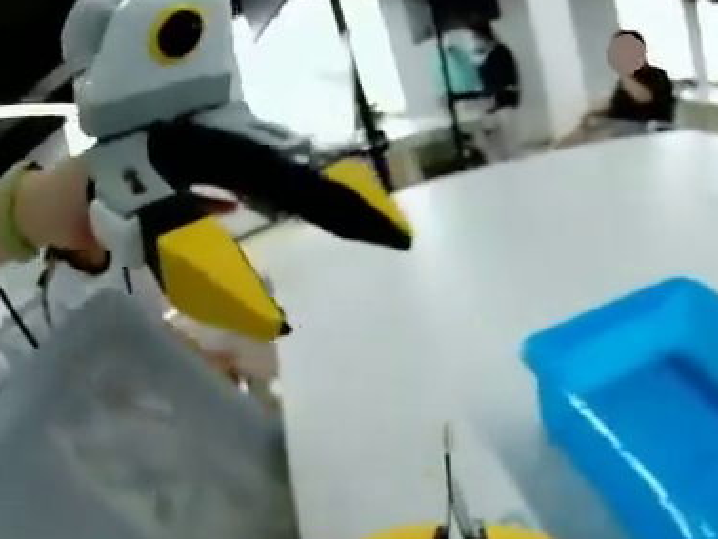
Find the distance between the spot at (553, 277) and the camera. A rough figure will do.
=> 33cm.
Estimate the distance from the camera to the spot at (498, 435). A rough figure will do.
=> 20cm.
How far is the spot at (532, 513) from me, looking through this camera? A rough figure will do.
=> 15cm.
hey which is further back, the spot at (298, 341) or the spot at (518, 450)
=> The spot at (298, 341).
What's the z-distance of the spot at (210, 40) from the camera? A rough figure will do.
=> 16cm.
